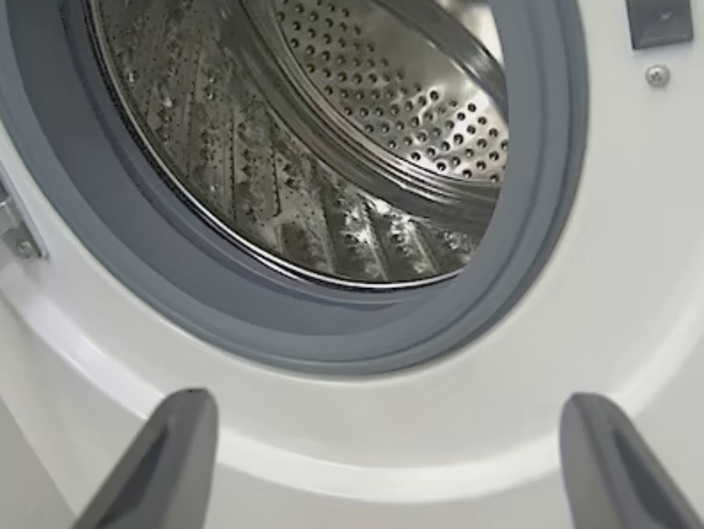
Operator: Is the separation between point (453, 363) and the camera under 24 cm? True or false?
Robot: false
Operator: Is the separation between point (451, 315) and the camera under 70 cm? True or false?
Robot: true
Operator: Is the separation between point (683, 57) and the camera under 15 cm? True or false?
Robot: false
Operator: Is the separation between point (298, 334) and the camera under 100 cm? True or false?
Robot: true
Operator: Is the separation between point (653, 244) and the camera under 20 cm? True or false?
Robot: false
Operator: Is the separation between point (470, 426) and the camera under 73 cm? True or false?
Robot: true
